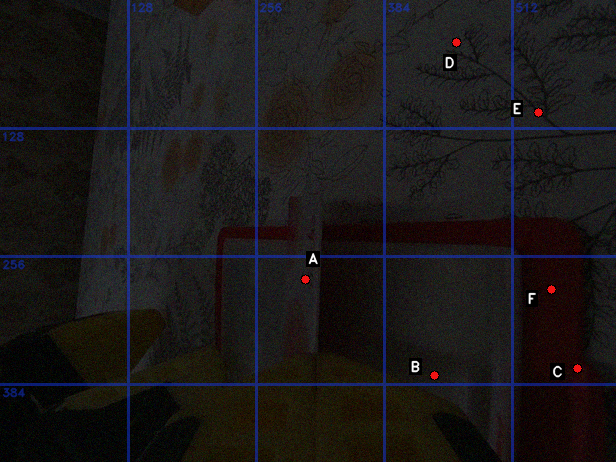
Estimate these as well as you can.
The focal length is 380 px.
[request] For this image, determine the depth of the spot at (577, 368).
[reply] 74 mm
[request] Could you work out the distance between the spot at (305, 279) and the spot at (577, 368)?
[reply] 64 mm
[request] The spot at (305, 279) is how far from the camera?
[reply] 105 mm
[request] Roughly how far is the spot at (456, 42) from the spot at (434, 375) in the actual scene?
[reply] 93 mm
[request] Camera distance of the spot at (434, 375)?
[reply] 95 mm
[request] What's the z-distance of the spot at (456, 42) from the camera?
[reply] 108 mm
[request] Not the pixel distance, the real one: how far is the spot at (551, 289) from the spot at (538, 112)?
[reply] 42 mm
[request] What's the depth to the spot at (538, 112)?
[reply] 89 mm
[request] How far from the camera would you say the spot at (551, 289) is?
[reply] 79 mm
